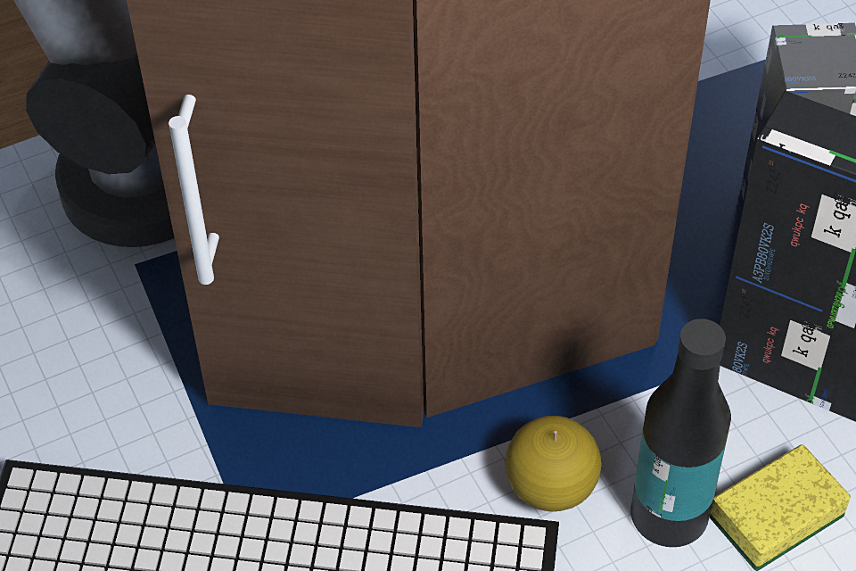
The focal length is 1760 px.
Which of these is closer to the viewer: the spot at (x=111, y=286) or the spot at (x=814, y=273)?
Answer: spot at (x=814, y=273)
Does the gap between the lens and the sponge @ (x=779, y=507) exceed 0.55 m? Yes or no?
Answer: yes
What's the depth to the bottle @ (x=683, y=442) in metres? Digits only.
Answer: 1.22
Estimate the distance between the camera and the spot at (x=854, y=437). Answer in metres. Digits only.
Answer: 1.39
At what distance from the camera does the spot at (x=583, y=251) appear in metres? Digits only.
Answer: 1.31
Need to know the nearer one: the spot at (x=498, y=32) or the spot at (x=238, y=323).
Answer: spot at (x=498, y=32)
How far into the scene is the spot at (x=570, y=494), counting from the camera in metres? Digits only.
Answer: 1.32
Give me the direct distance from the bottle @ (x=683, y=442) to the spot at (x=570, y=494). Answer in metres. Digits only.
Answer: 0.13
